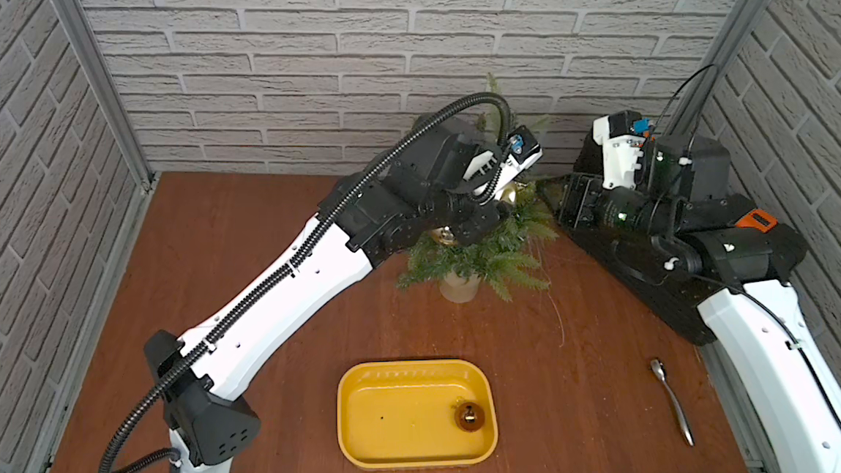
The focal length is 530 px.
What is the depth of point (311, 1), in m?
0.952
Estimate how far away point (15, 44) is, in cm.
81.5
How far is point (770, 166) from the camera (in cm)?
89.6
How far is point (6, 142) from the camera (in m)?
0.796
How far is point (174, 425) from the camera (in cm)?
51.4
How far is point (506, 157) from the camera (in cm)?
56.1
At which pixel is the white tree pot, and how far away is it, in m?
(454, 291), 1.003 m
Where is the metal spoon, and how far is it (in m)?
(659, 367), 0.922 m
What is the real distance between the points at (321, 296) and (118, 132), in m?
0.852
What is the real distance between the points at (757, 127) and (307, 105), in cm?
83.8
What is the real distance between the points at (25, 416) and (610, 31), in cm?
122.0
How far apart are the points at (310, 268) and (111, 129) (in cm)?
84.5
